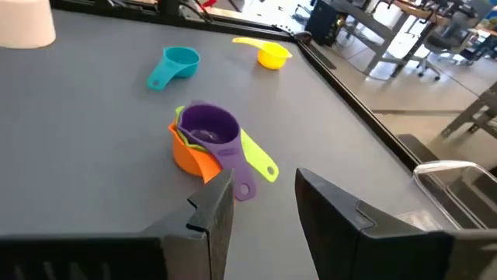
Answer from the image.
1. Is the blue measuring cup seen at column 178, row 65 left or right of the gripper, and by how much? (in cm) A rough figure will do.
Left by 13 cm.
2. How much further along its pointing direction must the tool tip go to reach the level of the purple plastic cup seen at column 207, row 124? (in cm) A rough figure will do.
23 cm.
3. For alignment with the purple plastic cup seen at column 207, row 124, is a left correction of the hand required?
Yes.
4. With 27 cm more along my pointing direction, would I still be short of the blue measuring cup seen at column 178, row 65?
Yes.
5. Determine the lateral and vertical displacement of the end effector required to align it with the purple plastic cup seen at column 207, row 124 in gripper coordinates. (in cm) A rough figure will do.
Left by 6 cm, down by 4 cm.
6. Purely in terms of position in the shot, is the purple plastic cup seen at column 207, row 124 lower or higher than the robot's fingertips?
Higher.
